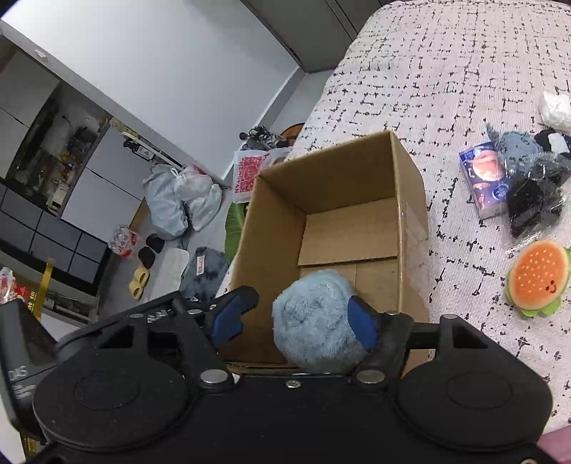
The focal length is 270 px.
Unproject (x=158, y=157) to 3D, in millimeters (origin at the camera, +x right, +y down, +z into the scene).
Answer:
(-759, -434, 1319)

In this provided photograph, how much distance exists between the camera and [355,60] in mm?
412

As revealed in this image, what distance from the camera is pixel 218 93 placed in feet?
3.852

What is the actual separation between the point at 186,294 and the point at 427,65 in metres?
1.275

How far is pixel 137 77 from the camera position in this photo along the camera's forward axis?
0.876 m

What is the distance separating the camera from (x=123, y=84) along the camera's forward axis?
0.846 metres

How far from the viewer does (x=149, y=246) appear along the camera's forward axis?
1.609 m

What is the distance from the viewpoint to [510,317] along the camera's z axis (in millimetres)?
154

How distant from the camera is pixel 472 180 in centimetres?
20.5

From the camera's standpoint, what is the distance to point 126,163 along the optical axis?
1.911 m

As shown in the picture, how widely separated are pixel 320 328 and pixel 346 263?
0.100 metres

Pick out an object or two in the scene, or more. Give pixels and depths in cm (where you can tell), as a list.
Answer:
- cardboard box [410, 200]: 18.1 cm
- burger toy [539, 277]
- soft toy [316, 318]: 19.5 cm

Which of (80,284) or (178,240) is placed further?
(80,284)

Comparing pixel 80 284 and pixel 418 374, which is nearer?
pixel 418 374

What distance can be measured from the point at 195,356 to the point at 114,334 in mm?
34

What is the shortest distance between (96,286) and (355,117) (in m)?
3.039

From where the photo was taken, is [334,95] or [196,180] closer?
[334,95]

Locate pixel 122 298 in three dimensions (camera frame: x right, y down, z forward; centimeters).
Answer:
(-134.7, 50.1, 174.9)
